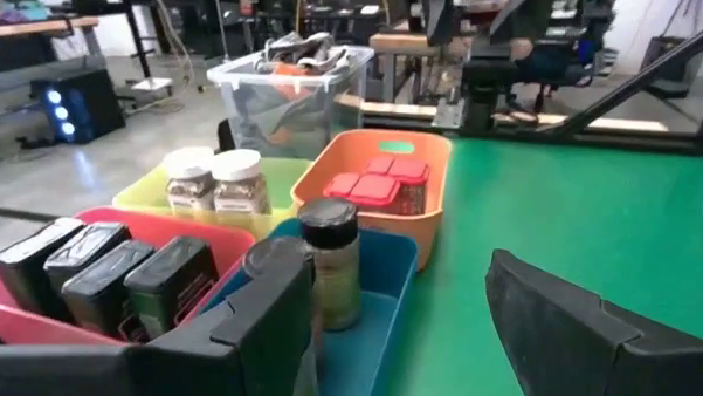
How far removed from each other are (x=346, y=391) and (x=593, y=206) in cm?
38.1

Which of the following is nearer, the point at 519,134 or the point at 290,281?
the point at 290,281

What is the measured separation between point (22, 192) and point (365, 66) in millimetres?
3151

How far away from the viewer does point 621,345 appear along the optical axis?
0.056m

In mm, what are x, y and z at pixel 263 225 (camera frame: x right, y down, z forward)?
(-84, 26, 366)

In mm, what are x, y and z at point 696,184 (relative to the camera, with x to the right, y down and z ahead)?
(469, -18, 496)

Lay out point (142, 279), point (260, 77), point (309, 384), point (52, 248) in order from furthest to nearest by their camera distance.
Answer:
point (260, 77) → point (52, 248) → point (142, 279) → point (309, 384)

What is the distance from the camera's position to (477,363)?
11.17 inches

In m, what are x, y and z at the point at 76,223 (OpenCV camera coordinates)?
(-0.230, 0.021, 0.320)

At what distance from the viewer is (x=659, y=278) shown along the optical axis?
1.129 ft

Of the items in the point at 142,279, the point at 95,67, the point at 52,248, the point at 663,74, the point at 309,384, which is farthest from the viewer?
the point at 95,67

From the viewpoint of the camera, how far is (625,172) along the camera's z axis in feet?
1.772

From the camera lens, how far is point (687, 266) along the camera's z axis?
0.357 meters

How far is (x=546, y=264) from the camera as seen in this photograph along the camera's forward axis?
0.371 meters

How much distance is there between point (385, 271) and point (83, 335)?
0.745 feet

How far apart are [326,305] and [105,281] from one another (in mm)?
155

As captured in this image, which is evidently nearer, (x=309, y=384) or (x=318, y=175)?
(x=309, y=384)

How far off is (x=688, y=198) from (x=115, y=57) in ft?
20.642

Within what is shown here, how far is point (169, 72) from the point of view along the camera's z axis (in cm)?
531.5

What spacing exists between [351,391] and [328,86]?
0.377 metres

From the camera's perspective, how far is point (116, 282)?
0.258m

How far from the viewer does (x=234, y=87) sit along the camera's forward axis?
549mm

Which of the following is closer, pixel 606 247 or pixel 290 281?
pixel 290 281
